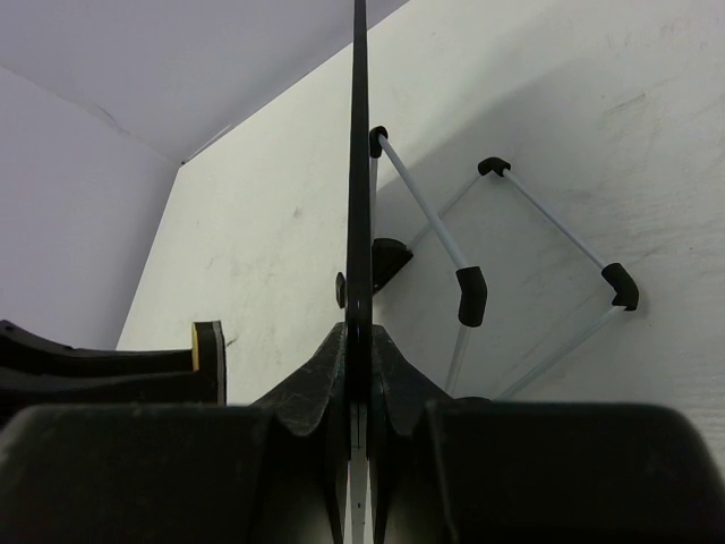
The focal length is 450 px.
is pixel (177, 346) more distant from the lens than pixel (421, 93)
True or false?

True.

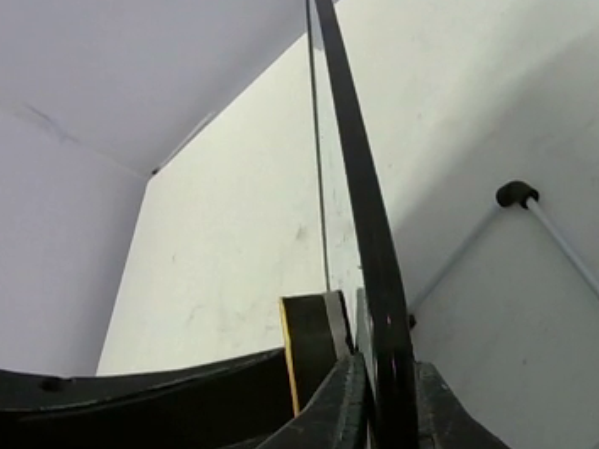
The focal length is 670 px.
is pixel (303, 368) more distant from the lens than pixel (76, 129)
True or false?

False.

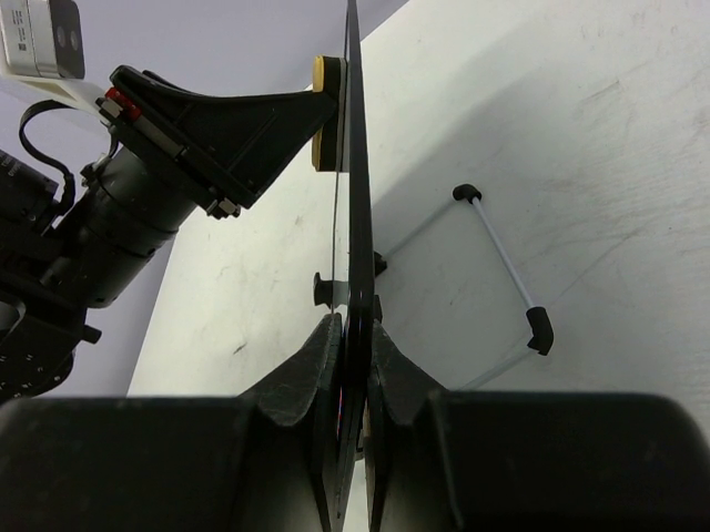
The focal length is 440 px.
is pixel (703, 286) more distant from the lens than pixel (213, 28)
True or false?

False.

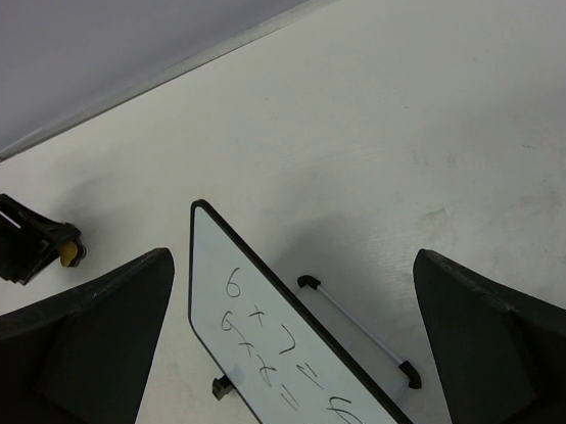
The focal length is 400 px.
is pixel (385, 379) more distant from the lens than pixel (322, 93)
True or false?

False.

